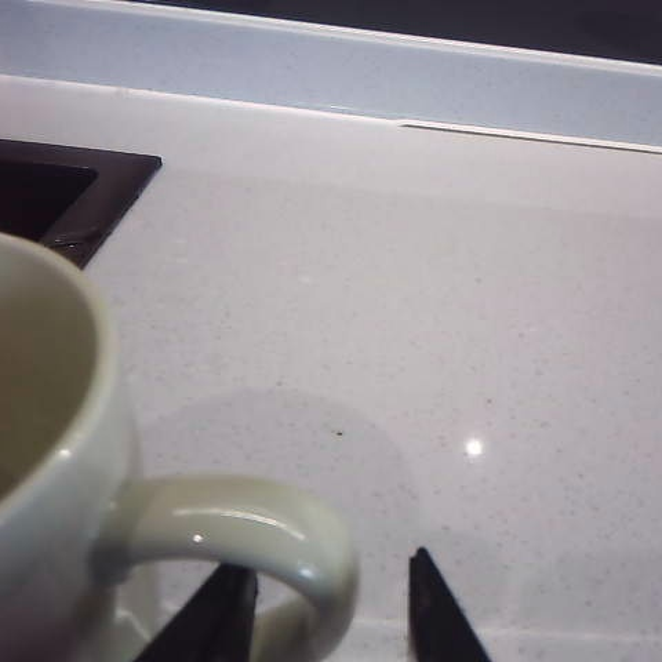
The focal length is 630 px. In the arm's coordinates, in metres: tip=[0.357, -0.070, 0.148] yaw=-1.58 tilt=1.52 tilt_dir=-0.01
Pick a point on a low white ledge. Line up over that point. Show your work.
Low white ledge: at (400, 86)
Spot straight below the gripper: (335, 573)
Gap right in the picture ≈ 0.005 m
Gap up in the picture ≈ 0.388 m
Picture right, in the arm's axes = (cos(yaw), sin(yaw)) = (cos(-1.58), sin(-1.58)) = (-0.009, -1.000)
Picture up, in the arm's axes = (-sin(yaw), cos(yaw)) = (1.000, -0.009)
Move = gap right × picture right + gap up × picture up = 0.005 × (-0.009, -1.000) + 0.388 × (1.000, -0.009) = (0.388, -0.008) m
New position = tip + move = (0.357, -0.070) + (0.388, -0.008) = (0.745, -0.078) m
Distance to move = √(0.388² + (-0.008)²) = 0.388 m
Lined up to begin with (within 0.02 m)? 0.388 ≥ 0.02, so no
